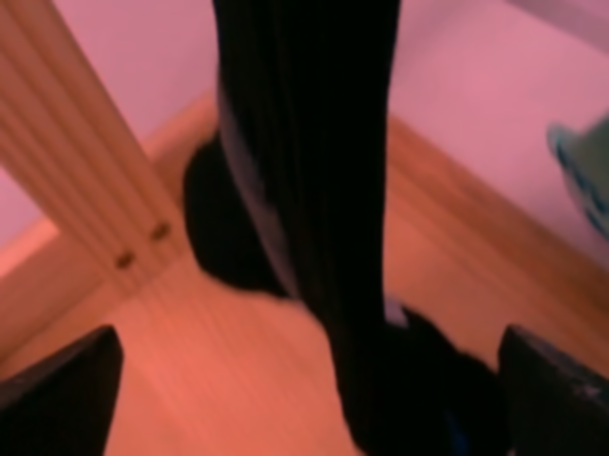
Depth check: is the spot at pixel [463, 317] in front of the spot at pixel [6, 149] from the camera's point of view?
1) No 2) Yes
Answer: 1
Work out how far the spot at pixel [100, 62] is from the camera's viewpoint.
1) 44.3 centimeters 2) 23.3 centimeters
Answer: 1
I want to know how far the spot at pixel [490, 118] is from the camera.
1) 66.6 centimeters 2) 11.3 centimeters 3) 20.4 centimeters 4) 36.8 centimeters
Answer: 4
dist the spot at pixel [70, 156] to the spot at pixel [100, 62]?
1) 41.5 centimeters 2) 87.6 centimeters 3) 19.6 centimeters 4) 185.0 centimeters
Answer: 3
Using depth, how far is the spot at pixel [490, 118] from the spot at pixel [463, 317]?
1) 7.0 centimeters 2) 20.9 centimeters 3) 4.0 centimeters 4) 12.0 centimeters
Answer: 4
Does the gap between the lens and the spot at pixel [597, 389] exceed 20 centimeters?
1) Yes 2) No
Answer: 2
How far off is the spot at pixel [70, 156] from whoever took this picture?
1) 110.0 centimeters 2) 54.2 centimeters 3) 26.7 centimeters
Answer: 3
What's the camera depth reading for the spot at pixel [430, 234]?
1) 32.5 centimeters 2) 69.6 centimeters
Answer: 1
